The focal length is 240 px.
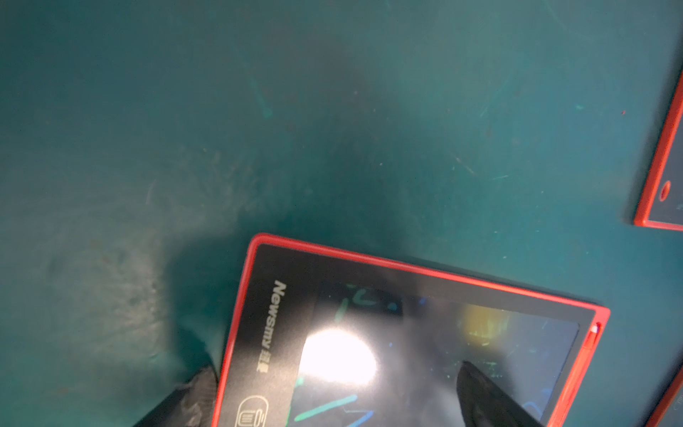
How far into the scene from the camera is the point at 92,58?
0.07m

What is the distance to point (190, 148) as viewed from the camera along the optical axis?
75 mm

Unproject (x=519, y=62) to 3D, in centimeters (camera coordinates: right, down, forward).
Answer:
(7.4, -6.4, 9.7)

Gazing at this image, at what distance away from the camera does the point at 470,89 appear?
9.5cm

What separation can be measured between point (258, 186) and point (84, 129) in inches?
1.91

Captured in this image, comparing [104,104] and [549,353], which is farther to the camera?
[549,353]

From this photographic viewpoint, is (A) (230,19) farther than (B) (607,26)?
No

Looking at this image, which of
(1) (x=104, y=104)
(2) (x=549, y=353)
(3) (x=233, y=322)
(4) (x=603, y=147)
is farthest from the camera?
(2) (x=549, y=353)

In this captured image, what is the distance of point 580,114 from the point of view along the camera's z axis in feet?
0.36

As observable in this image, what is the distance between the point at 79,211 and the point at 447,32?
13.4 cm

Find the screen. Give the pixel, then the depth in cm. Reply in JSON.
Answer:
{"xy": [518, 339], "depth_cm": 13.2}

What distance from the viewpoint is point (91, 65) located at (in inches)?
2.57

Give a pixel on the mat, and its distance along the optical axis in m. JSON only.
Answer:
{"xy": [333, 111], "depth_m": 0.083}

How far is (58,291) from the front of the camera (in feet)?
0.24

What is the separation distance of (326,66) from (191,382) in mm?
108

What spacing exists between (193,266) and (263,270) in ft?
0.08

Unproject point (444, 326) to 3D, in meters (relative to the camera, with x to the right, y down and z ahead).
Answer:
(0.052, 0.044, 0.116)

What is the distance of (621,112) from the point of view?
11.6 cm

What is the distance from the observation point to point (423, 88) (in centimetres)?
9.0
